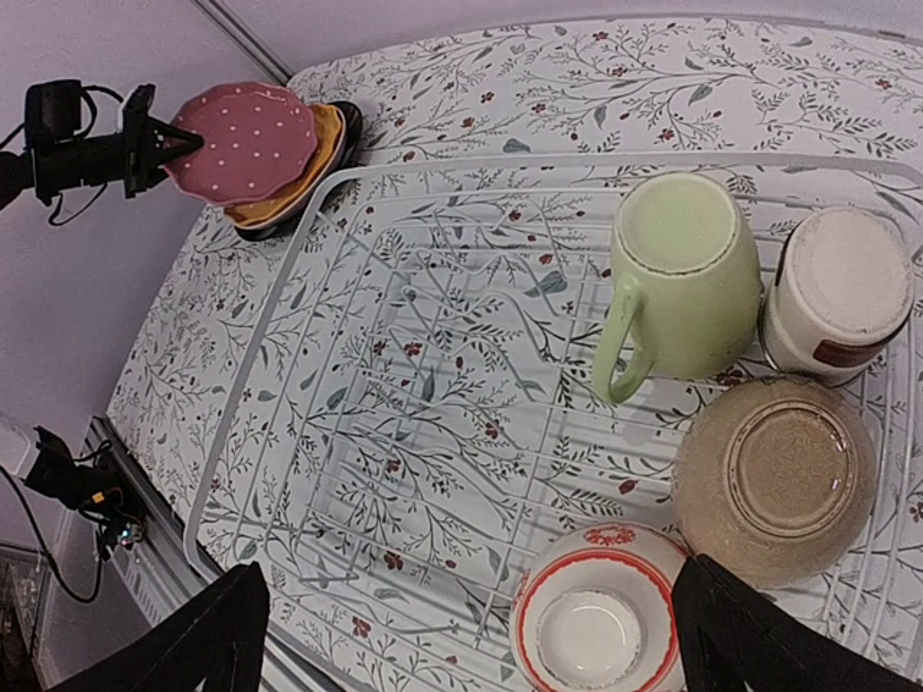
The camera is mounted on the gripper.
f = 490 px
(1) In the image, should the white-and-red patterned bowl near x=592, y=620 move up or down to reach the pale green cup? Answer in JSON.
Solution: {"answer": "up"}
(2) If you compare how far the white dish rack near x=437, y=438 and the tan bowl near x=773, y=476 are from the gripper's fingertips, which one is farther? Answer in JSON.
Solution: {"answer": "white dish rack"}
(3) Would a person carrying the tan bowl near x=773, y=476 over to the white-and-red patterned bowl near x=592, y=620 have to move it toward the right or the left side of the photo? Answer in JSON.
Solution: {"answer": "left"}
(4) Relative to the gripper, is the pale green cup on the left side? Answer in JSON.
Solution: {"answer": false}
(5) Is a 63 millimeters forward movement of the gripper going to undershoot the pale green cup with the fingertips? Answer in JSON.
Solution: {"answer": true}
